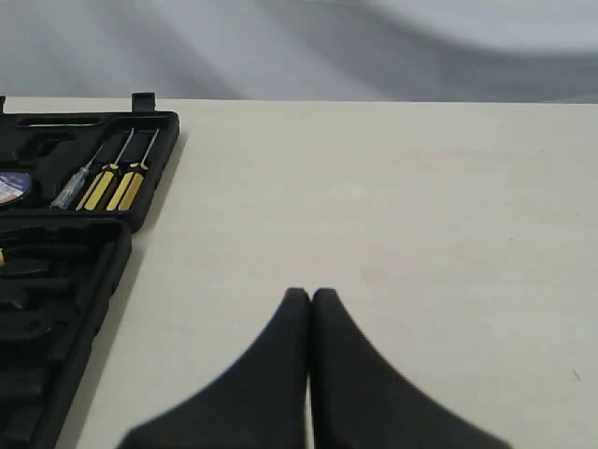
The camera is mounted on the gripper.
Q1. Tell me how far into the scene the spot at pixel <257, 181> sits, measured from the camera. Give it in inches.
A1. 19.5 inches

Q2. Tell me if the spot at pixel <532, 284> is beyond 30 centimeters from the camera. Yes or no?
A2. yes

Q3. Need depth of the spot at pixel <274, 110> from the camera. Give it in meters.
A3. 0.654 meters

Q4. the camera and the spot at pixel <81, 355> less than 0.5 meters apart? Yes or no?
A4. yes

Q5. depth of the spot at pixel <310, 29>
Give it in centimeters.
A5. 88.8 centimeters

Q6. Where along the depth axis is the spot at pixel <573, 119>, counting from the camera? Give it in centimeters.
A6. 62.1 centimeters

